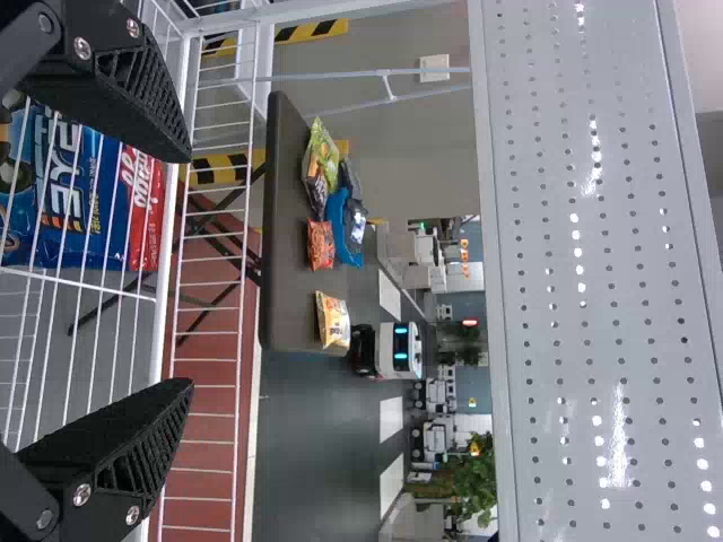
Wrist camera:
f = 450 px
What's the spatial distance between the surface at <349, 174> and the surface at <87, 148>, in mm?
1365
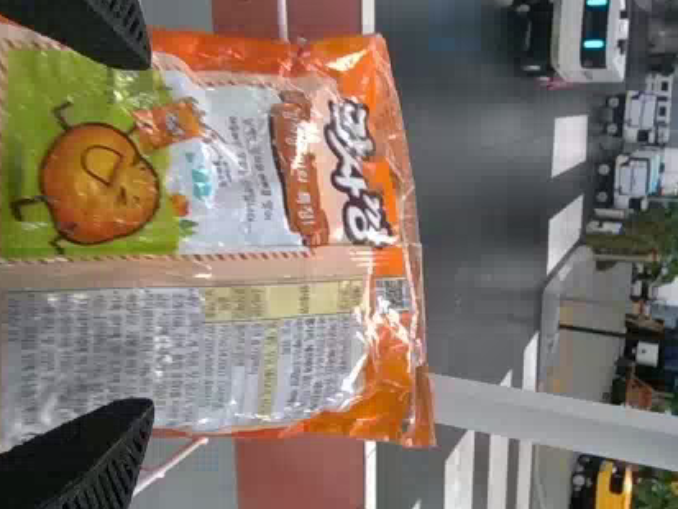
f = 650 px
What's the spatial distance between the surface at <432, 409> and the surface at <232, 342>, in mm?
95
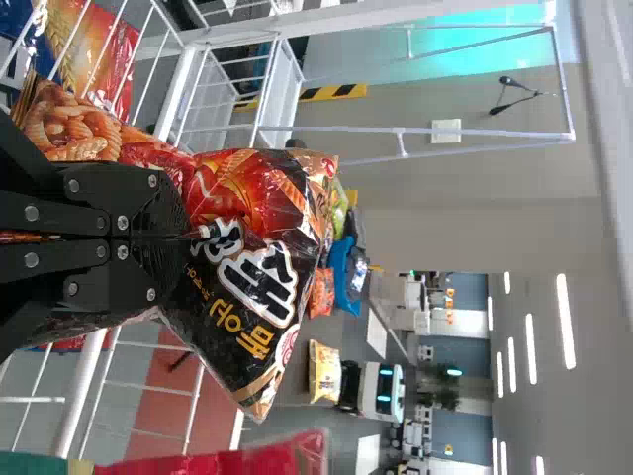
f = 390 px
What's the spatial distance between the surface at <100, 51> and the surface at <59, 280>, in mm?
276
